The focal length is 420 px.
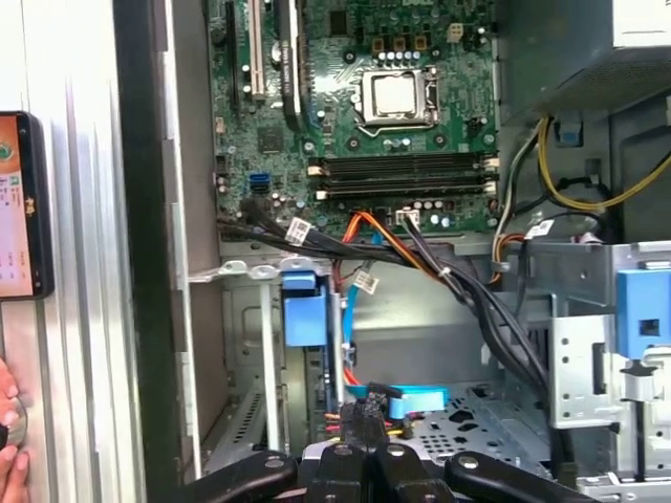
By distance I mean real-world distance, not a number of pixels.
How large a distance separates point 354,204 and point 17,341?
1.096 ft

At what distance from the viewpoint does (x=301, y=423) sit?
0.229m

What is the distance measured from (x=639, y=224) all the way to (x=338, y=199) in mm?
249

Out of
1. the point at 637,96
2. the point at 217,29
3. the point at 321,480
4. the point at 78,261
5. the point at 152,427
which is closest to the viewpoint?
the point at 321,480

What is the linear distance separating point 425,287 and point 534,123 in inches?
6.86

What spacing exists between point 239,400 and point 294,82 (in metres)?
0.274

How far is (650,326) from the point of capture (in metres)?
0.215

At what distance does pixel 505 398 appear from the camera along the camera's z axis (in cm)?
36.6

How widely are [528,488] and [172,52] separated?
0.233 m

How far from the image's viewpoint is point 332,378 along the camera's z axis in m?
0.235

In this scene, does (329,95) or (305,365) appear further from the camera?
(329,95)

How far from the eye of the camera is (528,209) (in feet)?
1.211

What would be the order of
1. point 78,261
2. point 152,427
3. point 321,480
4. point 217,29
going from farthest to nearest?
1. point 78,261
2. point 217,29
3. point 152,427
4. point 321,480

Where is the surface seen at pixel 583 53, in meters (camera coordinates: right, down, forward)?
(0.149, -0.122, 0.247)

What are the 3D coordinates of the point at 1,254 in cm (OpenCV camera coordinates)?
(-29.8, -0.2, 36.5)

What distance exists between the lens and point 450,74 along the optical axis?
1.177 feet

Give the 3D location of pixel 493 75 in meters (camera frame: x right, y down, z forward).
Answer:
(0.138, -0.158, 0.361)

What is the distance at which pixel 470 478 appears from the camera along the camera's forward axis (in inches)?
4.19

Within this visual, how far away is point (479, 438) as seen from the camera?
0.980 ft

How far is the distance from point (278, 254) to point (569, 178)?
0.272 m

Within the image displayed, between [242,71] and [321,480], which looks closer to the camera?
[321,480]

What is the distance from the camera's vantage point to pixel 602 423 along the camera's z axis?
0.729 feet

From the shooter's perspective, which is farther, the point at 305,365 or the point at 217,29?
the point at 217,29
